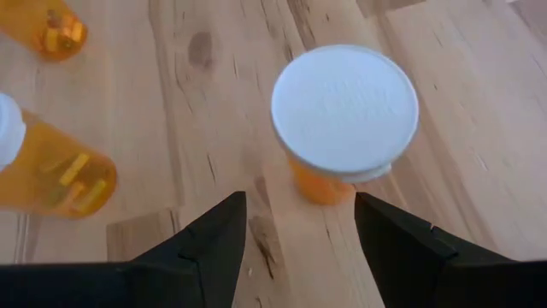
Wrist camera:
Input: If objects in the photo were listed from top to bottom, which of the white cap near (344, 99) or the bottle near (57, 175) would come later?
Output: the bottle
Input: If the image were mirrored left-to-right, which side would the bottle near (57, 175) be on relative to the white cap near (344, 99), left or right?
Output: right
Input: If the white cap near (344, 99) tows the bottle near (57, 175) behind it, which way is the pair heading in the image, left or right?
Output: right
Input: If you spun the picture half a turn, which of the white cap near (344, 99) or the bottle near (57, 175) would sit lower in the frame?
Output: the white cap
